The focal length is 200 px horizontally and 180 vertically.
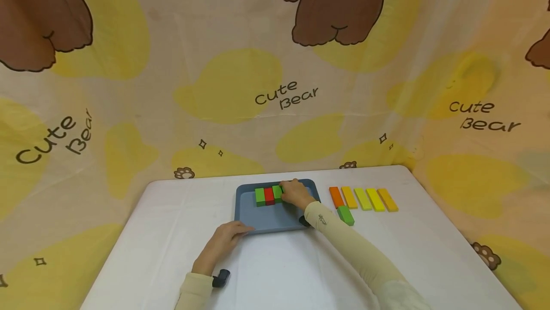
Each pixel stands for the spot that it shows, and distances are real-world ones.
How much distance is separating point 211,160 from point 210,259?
0.369 meters

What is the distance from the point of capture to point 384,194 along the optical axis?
692mm

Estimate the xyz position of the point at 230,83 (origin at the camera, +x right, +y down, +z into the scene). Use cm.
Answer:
(-12.8, -21.2, 54.6)

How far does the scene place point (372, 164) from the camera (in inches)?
32.06

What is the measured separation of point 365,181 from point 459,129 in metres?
0.320

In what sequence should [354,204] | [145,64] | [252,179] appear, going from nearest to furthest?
[145,64], [354,204], [252,179]

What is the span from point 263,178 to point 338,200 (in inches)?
10.79

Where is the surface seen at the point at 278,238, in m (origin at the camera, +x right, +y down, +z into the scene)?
(0.001, 0.271, 0.593)

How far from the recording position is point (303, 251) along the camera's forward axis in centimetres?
56.2

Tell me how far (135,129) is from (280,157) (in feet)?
1.518

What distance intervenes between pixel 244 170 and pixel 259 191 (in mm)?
128

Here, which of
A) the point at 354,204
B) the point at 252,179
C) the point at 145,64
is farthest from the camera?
the point at 252,179

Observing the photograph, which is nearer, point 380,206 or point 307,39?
point 307,39

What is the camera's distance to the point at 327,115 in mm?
649

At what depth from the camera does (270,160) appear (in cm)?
74.8

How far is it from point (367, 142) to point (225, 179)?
550 millimetres

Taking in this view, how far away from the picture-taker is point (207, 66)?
510 mm

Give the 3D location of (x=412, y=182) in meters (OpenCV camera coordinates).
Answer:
(0.492, 0.112, 0.740)

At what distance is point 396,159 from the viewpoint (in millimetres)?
813

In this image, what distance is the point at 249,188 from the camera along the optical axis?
2.355ft

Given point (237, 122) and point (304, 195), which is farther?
point (237, 122)

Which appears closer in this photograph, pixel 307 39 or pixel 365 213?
pixel 307 39

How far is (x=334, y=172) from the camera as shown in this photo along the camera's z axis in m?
0.806
